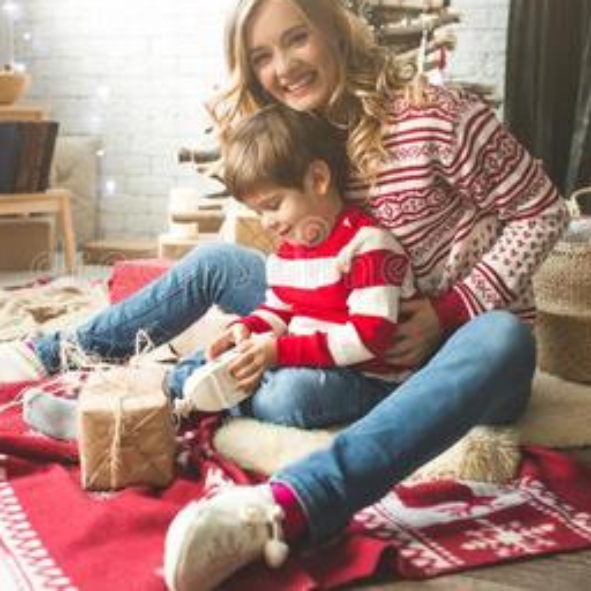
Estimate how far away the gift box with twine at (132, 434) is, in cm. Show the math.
Edge pixels: (128, 363), (127, 488)
Real size ≈ 18.3 cm
Size in the image = √((128 - 127)² + (488 - 363)²) = 125 px
Focal length ≈ 1000 px
Distance from the camera = focal length × real size / size in the image = 1000 × 18.3 / 125 = 146.4 cm
